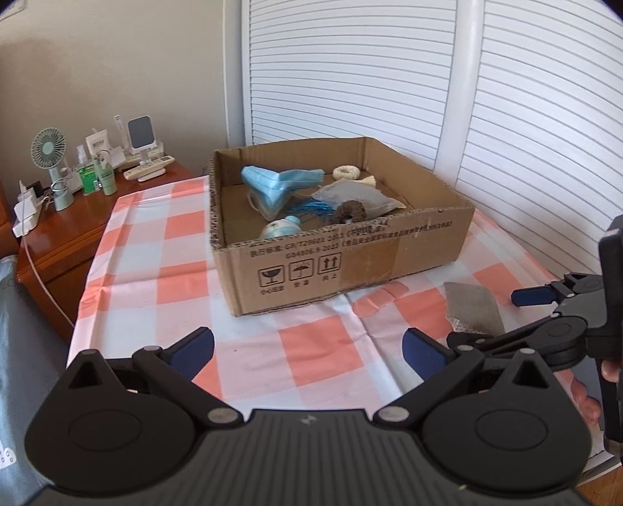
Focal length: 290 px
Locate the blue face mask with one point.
column 278, row 182
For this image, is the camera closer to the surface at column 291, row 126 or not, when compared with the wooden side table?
no
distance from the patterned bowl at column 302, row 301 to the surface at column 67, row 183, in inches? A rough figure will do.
I don't see the patterned bowl anywhere in the frame.
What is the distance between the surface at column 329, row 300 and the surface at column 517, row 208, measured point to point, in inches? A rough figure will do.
The distance is about 15 in.
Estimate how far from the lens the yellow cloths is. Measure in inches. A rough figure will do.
I can't find the yellow cloths in this picture.
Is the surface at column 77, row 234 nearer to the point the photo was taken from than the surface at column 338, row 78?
yes
